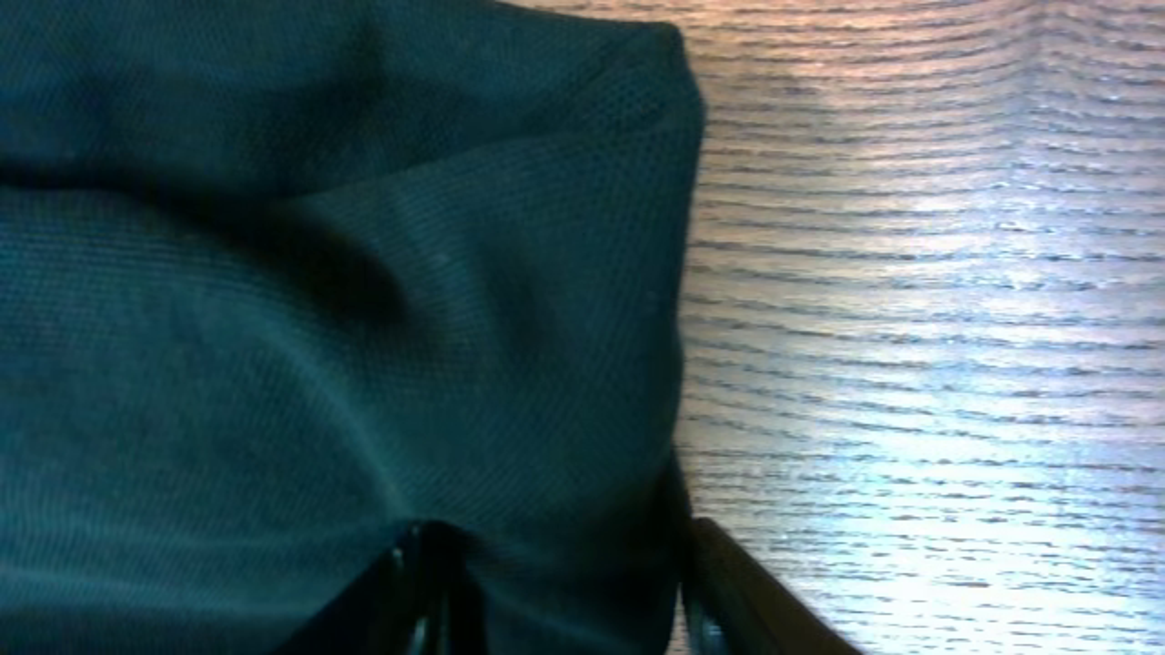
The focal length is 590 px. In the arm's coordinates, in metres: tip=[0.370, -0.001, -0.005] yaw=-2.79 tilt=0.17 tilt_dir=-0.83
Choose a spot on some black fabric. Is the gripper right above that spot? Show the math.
Black fabric: pixel (346, 193)
Where the gripper would land: (575, 542)
Error right in the picture ~ -0.033 m
Error up in the picture ~ 0.055 m
Picture right, in the arm's axes = (cos(yaw), sin(yaw)) = (cos(-2.79), sin(-2.79)) = (-0.939, -0.344)
Picture up, in the arm's axes = (-sin(yaw), cos(yaw)) = (0.344, -0.939)
Move = error right * picture right + error up * picture up = -0.033 * (-0.939, -0.344) + 0.055 * (0.344, -0.939) = (0.050, -0.040) m
New position = tip + move = (0.370, -0.001) + (0.050, -0.040) = (0.420, -0.041) m
Length of the move = sqrt(0.050**2 + (-0.040)**2) = 0.064 m
Lined up (within 0.02 m)? 0.064 >= 0.02, so no
